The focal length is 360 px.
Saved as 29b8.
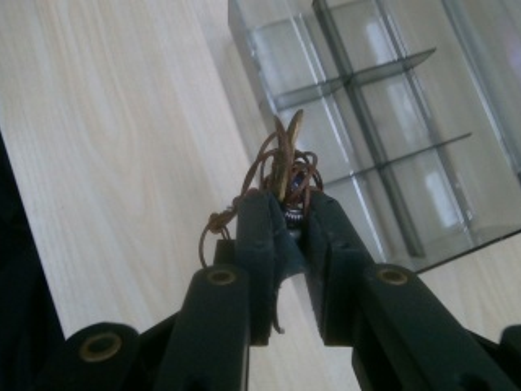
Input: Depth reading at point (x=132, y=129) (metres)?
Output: 0.223 m
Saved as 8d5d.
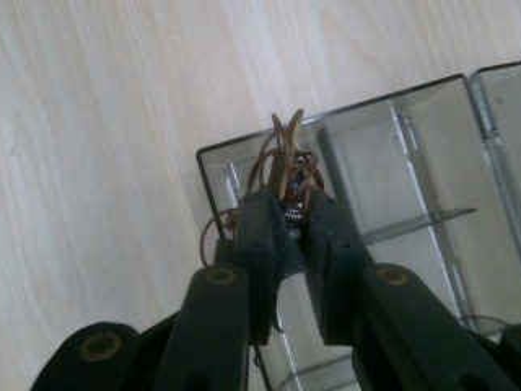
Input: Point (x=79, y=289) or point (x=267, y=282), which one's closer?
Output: Point (x=267, y=282)
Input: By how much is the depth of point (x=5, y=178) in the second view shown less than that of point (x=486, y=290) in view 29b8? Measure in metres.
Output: 0.055 m
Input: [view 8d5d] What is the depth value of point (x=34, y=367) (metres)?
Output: 0.180 m
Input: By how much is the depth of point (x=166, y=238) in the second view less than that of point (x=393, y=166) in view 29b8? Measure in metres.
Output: 0.048 m
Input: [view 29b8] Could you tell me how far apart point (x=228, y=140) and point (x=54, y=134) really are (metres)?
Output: 0.109 m
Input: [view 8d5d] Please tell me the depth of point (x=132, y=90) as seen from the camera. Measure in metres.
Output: 0.190 m
